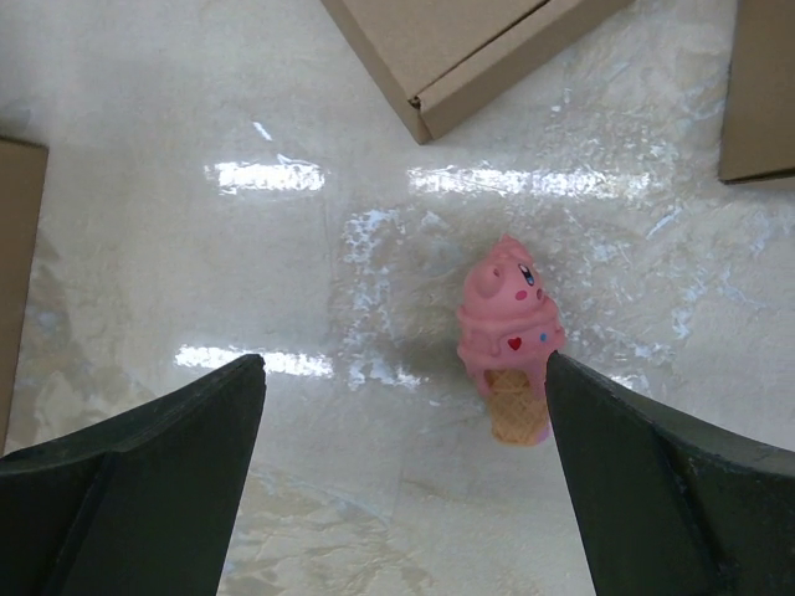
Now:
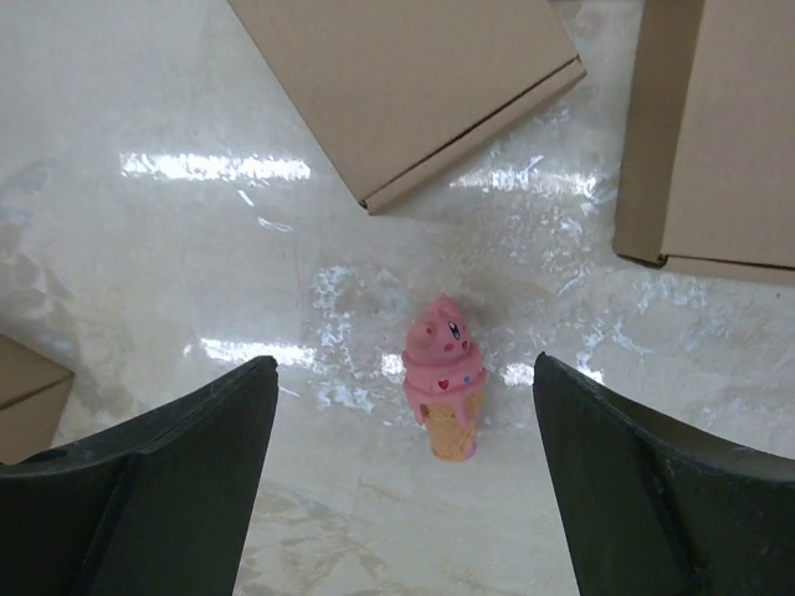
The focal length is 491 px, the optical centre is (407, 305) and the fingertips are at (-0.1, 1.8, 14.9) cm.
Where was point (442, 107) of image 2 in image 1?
out of view
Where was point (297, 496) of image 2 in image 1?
[324, 494]
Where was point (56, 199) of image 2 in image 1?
[40, 142]
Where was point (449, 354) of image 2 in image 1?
[521, 304]
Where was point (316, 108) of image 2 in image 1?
out of view
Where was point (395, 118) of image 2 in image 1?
out of view
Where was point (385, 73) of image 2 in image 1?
out of view
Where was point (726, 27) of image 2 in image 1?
out of view
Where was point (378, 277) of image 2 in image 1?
[423, 222]
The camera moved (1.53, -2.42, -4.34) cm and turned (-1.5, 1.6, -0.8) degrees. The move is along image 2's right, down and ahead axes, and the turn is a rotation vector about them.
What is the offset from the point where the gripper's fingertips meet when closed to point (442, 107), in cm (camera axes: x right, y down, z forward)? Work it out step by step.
Match in image 1: out of view, so can't triangulate
Depth ≈ 17.0 cm
Right of the camera = (x − centre x) × depth / focal length = (442 − 407) × 17.0 / 491 = 1.2 cm
Down from the camera = (y − centre y) × depth / focal length = (107 − 305) × 17.0 / 491 = -6.9 cm
From the fingertips = (right, down, depth) − fingertips = (1.2, -6.9, 17.0) − (-0.1, 1.8, 14.9) = (1.3, -8.7, 2.1) cm
Between the fingers? no
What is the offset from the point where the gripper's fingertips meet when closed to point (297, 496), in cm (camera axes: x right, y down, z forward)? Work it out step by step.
Match in image 1: (324, 494)
Lens distortion: small
With the camera's turn undone = (324, 494) rotated by (1.5, -1.6, 0.8) degrees = (308, 479)
Disparity in y = 479 − 496 = -17 px
Pixels from centre = 479 − 305 = 174 px
Depth = (focal length × move down − pixels from centre × move ahead) / disparity = (491 × (-2.42) − 174 × (-4.34)) / (-17) = (-1188.22 − (-755.16)) / (-17) = -433.06 / (-17) = 25.5 cm
Right of the camera = (x − centre x) × depth / focal length = (297 − 407) × 25.5 / 491 = -5.7 cm
Down from the camera = (y − centre y) × depth / focal length = (496 − 305) × 25.5 / 491 = 9.9 cm
From the fingertips = (right, down, depth) − fingertips = (-5.7, 9.9, 25.5) − (-0.1, 1.8, 14.9) = (-5.6, 8.1, 10.6) cm
Between the fingers? no
